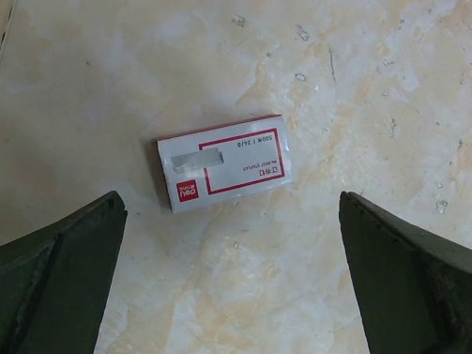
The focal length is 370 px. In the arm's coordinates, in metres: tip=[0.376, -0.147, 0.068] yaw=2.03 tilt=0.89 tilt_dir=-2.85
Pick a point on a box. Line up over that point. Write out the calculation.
Box: at (225, 162)
Where the gripper would land: (217, 193)
Offset right in the image: about 0.004 m
Offset up in the image: about 0.016 m
Image right, in the arm's axes = (cos(yaw), sin(yaw)) = (cos(2.03), sin(2.03)) = (-0.443, 0.896)
Image up, in the arm's axes = (-sin(yaw), cos(yaw)) = (-0.896, -0.443)
Move = offset right * image right + offset up * image up = 0.004 * (-0.443, 0.896) + 0.016 * (-0.896, -0.443) = (-0.016, -0.004) m
Target = tip + move = (0.376, -0.147) + (-0.016, -0.004) = (0.360, -0.151) m
Length of the move = sqrt((-0.016)^2 + (-0.004)^2) = 0.016 m
Lined up before moving (within 0.02 m)? 0.016 < 0.02, so yes
